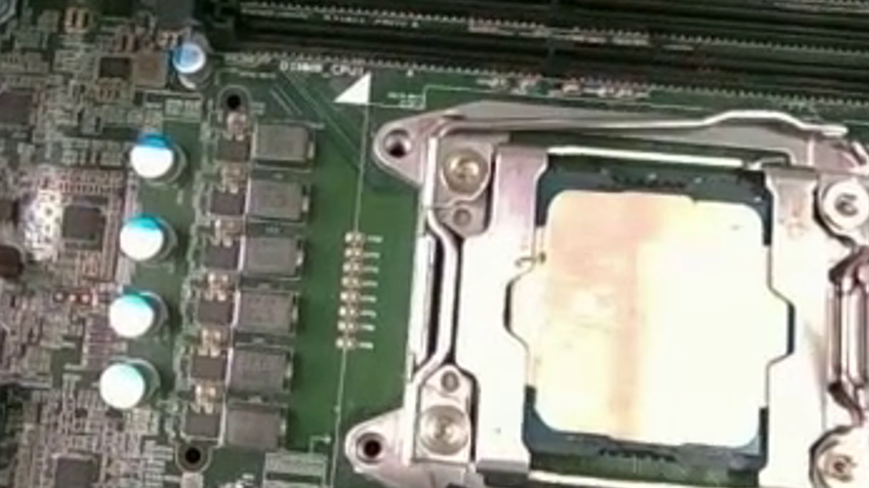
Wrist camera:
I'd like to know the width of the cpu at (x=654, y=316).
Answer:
about 4.9cm
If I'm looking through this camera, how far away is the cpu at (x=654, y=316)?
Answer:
about 17.5cm
